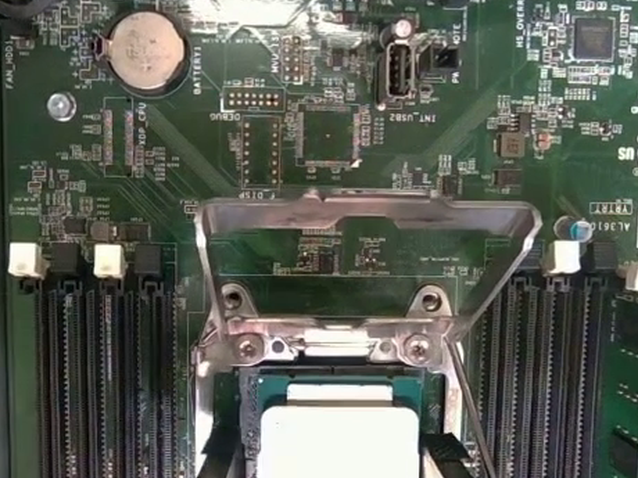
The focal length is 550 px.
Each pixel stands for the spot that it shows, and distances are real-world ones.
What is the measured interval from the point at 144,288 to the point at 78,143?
4.5 cm

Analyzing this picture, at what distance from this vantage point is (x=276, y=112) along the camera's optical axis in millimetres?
152

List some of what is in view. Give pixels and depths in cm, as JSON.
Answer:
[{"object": "socket", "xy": [332, 345], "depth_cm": 14.9}, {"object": "chip", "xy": [339, 475], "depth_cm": 14.6}]

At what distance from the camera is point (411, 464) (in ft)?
0.478

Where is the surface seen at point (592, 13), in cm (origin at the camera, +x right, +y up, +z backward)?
(7.7, 6.4, -15.7)

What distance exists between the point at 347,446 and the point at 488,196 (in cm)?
8.0

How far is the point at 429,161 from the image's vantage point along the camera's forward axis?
15.6 centimetres

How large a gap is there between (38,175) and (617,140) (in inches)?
6.46

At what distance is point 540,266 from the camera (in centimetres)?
15.1

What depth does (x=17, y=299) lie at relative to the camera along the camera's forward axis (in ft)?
0.483

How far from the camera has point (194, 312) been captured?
0.502 feet

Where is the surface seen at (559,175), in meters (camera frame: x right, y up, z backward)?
(0.069, 0.018, -0.159)

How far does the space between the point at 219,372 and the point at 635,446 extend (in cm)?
11.2

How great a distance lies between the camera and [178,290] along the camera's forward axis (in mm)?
152

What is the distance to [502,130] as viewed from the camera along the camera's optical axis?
0.516ft
